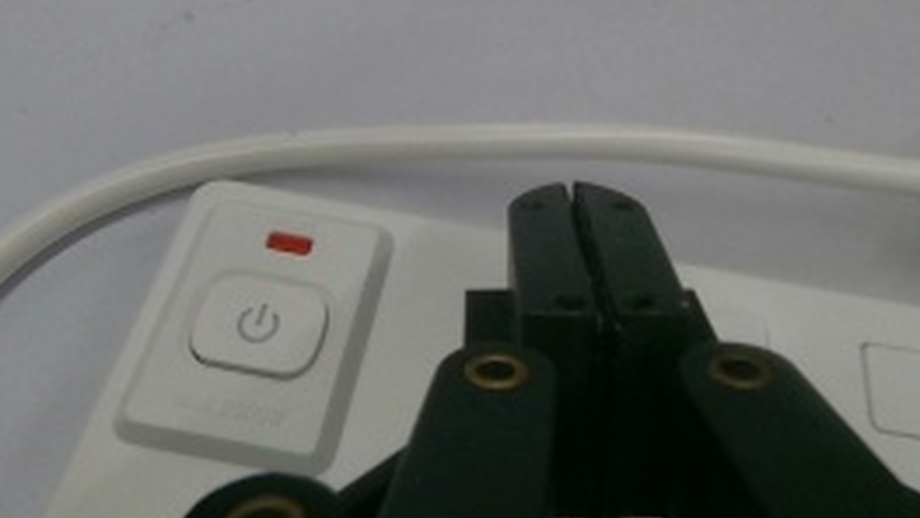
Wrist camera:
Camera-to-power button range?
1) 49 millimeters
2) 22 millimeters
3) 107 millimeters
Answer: 3)
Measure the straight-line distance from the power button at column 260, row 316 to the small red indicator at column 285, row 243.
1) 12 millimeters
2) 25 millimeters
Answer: 1)
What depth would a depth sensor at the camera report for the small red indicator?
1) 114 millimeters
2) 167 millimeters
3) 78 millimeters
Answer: 1)
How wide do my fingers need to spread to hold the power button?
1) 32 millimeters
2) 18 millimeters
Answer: 2)
